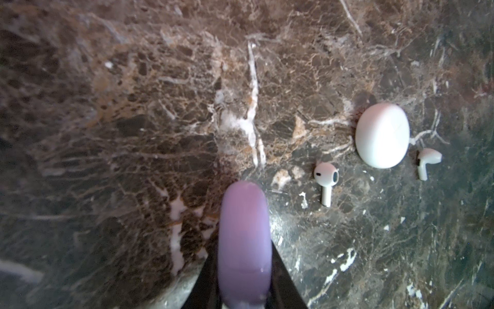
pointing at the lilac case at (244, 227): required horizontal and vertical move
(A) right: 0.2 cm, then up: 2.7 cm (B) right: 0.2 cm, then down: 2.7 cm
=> (A)
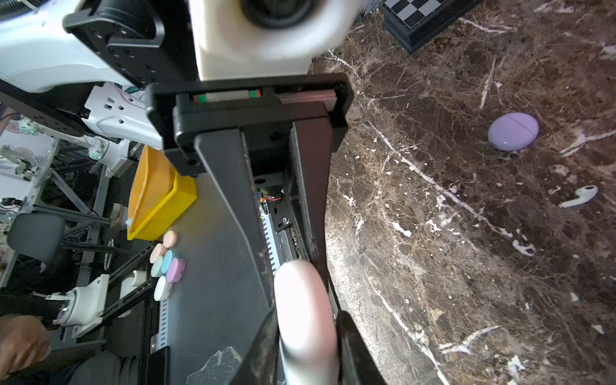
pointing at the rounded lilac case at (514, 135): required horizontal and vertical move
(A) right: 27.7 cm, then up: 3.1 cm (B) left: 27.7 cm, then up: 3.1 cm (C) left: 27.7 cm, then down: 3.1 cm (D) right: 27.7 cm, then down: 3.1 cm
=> (A)
